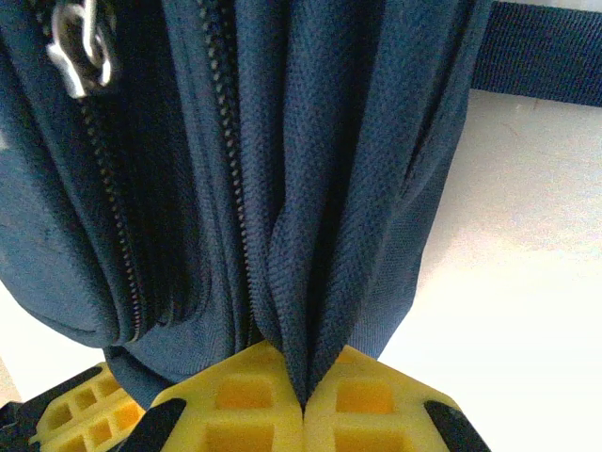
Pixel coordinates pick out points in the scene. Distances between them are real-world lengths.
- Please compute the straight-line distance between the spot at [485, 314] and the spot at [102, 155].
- around 153 millimetres
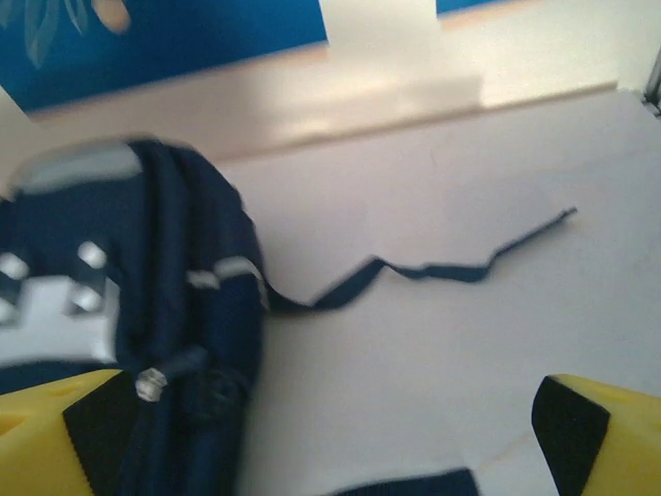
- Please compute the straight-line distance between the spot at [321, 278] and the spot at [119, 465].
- around 313 millimetres
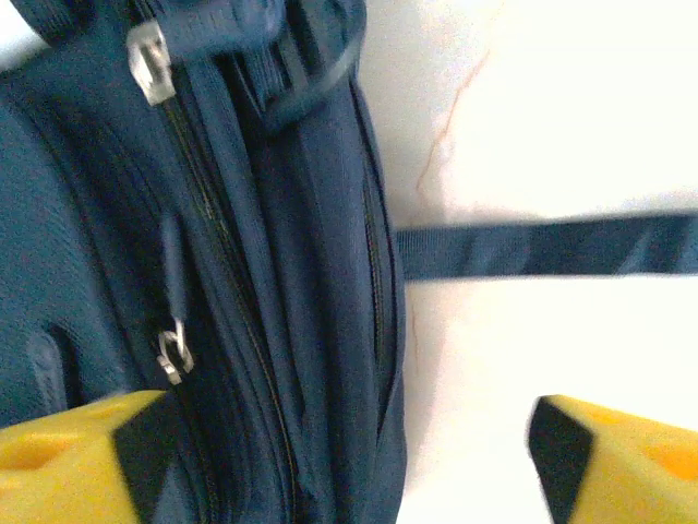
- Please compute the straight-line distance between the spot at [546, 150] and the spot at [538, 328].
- around 76 millimetres
